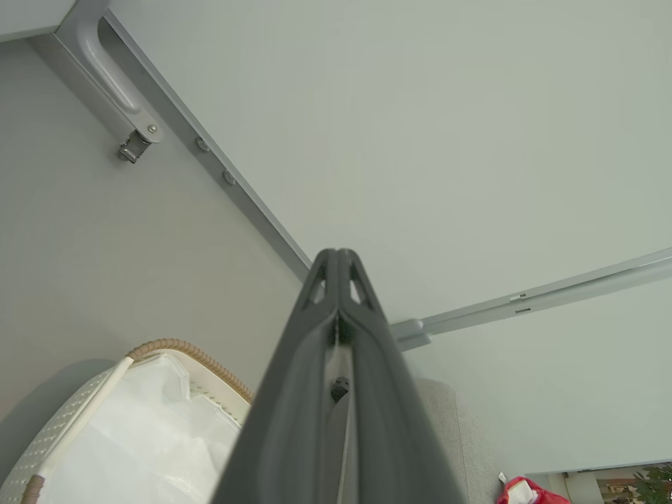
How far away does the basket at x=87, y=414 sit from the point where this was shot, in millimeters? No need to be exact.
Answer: Approximately 303 millimetres.
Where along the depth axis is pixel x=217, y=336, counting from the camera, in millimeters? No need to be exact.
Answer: Approximately 662 millimetres.
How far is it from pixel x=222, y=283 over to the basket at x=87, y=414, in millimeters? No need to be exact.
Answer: Approximately 441 millimetres.
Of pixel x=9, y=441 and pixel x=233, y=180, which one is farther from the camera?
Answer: Pixel x=233, y=180.
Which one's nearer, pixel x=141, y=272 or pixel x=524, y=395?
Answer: Pixel x=141, y=272.
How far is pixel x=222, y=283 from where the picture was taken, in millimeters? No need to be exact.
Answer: Approximately 735 millimetres.
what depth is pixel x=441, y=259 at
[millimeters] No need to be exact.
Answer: Approximately 823 millimetres.
